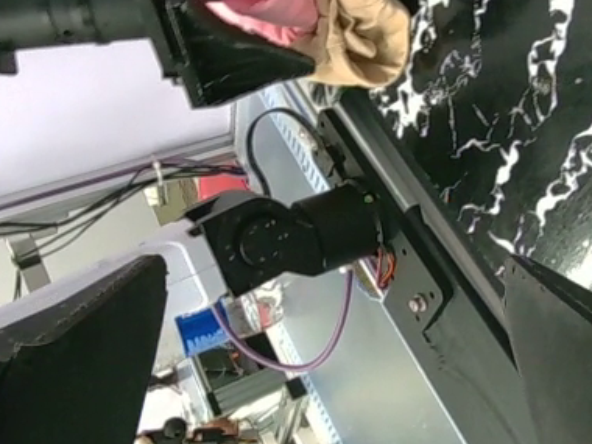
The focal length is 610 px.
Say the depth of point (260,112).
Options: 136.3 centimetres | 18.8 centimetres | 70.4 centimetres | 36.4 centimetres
70.4 centimetres
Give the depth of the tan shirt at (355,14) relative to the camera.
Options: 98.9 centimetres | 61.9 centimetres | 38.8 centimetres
38.8 centimetres
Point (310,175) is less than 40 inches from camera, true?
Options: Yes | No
Yes
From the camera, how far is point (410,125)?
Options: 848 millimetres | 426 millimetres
426 millimetres
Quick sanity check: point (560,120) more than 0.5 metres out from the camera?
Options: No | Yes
No
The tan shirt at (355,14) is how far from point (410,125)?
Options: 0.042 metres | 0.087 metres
0.087 metres
